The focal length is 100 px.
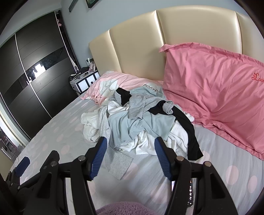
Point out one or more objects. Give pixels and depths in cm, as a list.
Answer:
- cream headboard (140,41): 52.9 cm
- plain pink pillow (214,91): 30.2 cm

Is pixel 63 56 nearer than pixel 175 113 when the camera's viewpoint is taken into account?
No

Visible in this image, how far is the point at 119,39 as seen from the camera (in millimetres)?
609

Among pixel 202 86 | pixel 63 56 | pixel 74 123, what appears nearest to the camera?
pixel 202 86

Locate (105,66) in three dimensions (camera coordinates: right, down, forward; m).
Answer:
(-0.263, -0.475, 0.929)

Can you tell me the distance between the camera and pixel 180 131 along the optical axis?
0.305m

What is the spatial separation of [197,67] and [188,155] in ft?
1.129

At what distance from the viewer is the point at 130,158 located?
0.351 meters

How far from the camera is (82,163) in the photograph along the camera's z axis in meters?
0.072

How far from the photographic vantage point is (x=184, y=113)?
0.387 m

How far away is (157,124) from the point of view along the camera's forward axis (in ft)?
1.101

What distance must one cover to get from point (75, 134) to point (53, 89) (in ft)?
4.280

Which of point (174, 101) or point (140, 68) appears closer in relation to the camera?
point (174, 101)

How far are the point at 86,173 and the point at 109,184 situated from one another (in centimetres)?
30.9

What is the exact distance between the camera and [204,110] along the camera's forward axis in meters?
0.358

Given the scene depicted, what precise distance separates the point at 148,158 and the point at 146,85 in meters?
0.426

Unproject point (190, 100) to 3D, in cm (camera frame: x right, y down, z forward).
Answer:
(25.5, -5.7, 38.5)

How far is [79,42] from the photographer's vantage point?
1.093m
